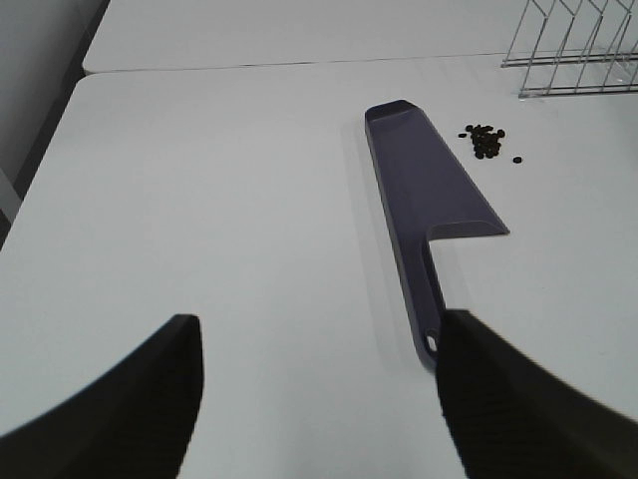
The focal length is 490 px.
Q: If we only count the gripper's forward direction, how far is the dustpan from the fingertips? Give it in inches. Reply in plain English.
A: The remaining forward travel before the fingers are even with the dustpan is 15.0 inches.
Q: The dustpan, left or right of the fingertips, and how much? Give it in inches. Reply in plain English.
A: The off-center distance of the dustpan from the gripper centerline is 4.7 inches to the right.
